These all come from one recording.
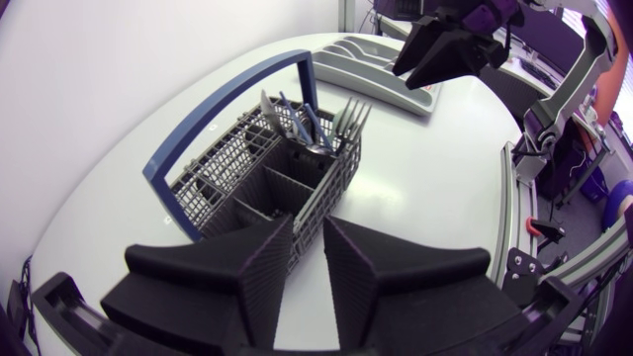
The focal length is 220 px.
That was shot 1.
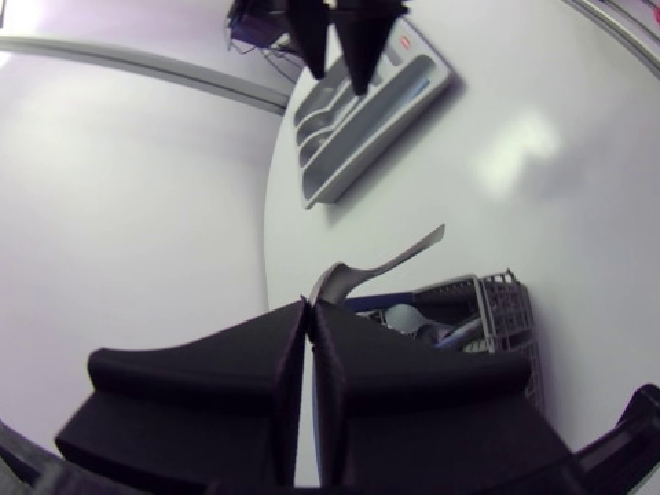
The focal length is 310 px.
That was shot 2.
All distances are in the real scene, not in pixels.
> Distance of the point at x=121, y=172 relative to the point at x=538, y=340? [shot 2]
Roughly 39.5 in.
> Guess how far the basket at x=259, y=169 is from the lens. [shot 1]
9.7 in from the camera.
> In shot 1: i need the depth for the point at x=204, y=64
26.0 in from the camera.
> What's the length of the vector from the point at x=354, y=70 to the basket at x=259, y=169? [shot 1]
Somewhere around 17.7 in.
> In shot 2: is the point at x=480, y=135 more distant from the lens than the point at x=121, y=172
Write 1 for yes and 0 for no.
0
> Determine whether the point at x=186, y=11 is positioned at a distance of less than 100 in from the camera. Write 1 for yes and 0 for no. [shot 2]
1
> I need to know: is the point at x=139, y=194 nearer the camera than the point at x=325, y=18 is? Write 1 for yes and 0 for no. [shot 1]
1
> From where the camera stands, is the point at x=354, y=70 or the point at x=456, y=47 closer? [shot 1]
Closer: the point at x=456, y=47
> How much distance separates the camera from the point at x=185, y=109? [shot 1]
21.3 in, roughly.
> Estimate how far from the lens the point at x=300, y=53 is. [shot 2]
Close to 9.8 in.
